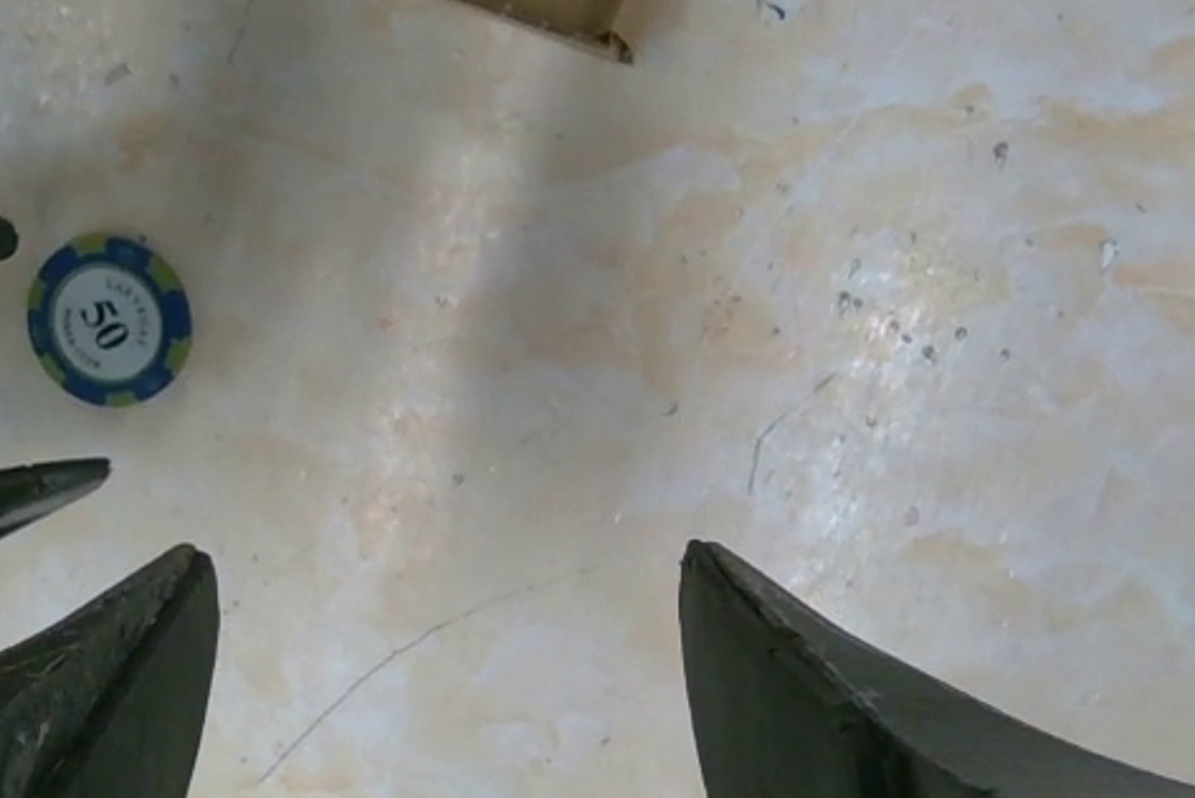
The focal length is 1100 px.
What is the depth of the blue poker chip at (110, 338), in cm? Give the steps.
Physical size ~ 4.0 cm
Edges: (110, 236), (110, 406)
Apparent size = 406 - 236 = 170 px
Distance = focal length * physical size / apparent size = 1100 * 4.0 / 170 = 25.9 cm
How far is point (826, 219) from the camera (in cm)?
22.8
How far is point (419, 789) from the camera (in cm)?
27.0
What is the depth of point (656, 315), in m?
0.24
